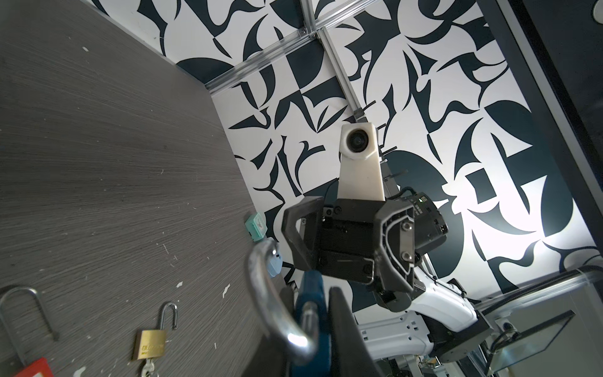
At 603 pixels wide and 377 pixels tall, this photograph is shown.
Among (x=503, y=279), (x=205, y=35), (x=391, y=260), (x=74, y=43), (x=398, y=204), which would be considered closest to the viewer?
(x=391, y=260)

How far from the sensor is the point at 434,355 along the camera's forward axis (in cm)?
38.1

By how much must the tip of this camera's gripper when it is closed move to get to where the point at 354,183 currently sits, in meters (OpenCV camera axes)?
(0.047, -0.048, 0.120)

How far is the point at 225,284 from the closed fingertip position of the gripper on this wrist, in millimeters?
405

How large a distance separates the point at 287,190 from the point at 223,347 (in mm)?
472

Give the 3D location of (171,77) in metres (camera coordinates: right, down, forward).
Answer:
(-0.360, -0.252, 0.550)

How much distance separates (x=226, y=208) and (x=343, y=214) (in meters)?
0.423

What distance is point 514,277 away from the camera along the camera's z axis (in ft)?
2.172

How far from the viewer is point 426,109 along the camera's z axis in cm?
70.0

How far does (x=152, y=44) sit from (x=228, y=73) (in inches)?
9.74

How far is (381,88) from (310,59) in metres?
0.272

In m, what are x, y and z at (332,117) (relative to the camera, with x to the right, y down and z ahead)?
(0.083, -0.209, 0.745)

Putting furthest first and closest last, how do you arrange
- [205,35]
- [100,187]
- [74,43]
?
[205,35] → [74,43] → [100,187]

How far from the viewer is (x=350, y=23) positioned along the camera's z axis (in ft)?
2.412

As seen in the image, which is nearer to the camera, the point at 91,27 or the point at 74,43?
the point at 74,43

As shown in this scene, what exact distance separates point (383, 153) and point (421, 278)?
46.1cm

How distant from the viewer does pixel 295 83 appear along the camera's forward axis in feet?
2.509

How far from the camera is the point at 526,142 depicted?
2.170 feet

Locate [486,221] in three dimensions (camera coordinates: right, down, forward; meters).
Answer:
(0.568, 0.125, 0.674)

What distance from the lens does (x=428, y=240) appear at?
24.2 centimetres

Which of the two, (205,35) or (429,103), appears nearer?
(205,35)

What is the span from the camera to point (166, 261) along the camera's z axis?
0.326 meters

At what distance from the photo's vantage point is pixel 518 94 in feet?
2.185

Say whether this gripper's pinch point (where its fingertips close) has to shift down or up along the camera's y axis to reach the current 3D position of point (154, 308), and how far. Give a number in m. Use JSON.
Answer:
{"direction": "down", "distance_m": 0.110}

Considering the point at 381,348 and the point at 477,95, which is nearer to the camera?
the point at 381,348

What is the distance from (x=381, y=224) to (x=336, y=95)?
687mm

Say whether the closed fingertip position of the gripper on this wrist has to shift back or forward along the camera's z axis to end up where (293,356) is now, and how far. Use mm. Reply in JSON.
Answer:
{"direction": "back", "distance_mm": 37}
